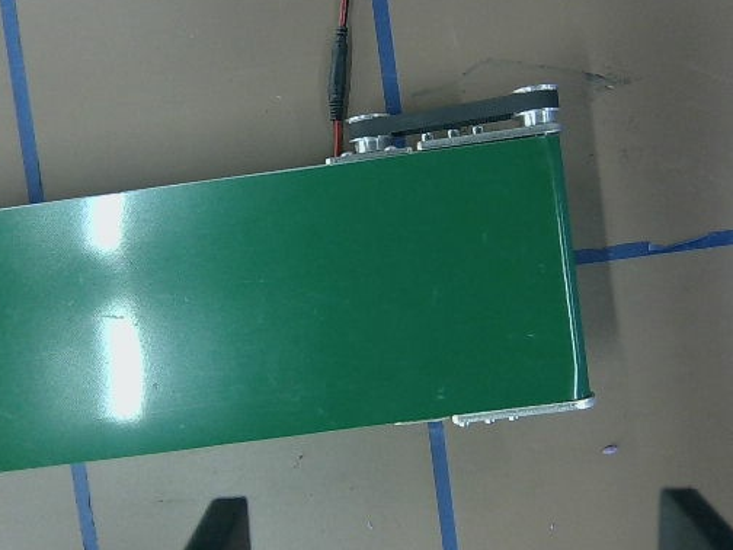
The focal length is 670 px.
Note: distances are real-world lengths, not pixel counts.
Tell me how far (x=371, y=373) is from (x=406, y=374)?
20 mm

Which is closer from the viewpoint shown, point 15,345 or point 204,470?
point 15,345

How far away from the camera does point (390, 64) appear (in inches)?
16.91

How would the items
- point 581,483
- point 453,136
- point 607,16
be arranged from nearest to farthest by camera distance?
1. point 453,136
2. point 607,16
3. point 581,483

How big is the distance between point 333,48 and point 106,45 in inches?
5.83

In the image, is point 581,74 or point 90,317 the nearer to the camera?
point 90,317

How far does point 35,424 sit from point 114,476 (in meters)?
0.090

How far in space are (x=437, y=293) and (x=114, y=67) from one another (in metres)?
0.259

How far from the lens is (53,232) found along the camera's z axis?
0.388 m

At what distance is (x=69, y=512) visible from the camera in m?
0.471

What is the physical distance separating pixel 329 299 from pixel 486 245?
0.305 feet

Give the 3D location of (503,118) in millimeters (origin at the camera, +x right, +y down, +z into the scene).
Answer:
(76, -87, 367)

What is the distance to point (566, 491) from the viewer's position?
0.447 m

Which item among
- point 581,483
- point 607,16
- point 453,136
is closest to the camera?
point 453,136

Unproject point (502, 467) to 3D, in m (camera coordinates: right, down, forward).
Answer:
(0.091, 0.129, 0.448)

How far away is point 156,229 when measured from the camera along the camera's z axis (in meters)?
0.384

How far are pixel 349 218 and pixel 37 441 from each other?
219 mm

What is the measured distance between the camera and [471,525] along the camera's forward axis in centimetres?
45.3

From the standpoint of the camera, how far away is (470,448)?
0.448m

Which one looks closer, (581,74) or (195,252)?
(195,252)

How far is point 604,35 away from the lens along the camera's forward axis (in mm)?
419

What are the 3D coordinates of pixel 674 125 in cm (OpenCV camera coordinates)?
(19.8, -9.6, 42.1)

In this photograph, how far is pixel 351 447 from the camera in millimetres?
454
